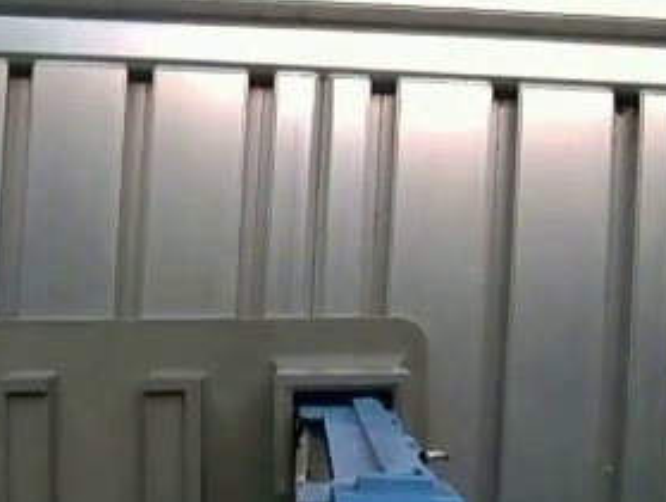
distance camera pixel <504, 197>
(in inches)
12.3 in
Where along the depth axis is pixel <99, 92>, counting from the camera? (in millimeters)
309 mm
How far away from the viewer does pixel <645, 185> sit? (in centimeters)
31.0 cm
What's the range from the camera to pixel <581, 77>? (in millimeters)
311 mm
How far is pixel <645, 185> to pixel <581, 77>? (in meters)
0.041 m
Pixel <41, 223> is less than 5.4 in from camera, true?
nope
